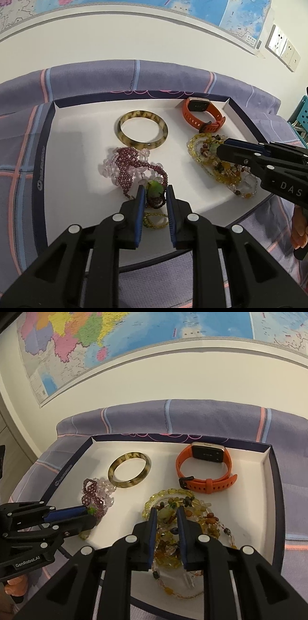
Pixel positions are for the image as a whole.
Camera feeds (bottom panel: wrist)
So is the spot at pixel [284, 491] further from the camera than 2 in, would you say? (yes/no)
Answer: Yes.
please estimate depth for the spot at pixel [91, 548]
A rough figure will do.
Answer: 7 cm from the camera.
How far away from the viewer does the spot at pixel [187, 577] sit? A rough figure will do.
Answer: 9 cm from the camera.
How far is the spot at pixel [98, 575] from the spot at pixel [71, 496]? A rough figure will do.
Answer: Approximately 18 cm.
